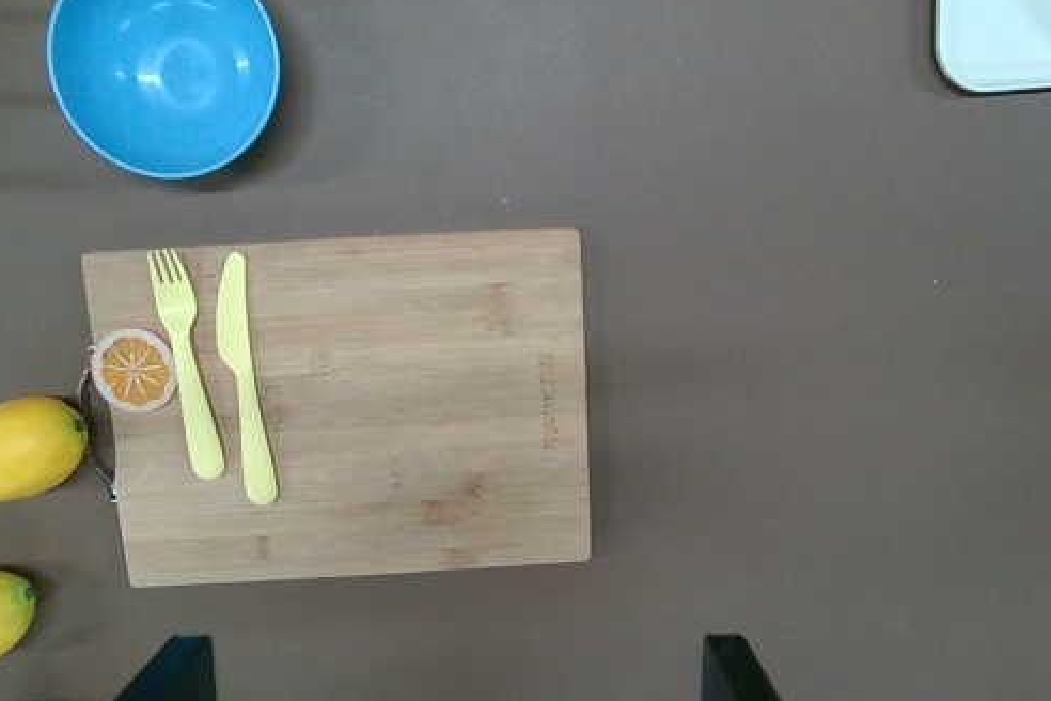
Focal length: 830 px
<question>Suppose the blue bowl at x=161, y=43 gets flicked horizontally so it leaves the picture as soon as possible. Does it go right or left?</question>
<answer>left</answer>
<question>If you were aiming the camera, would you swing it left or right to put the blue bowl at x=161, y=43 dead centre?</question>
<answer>left</answer>
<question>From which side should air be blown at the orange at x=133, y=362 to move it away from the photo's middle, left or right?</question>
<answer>right</answer>
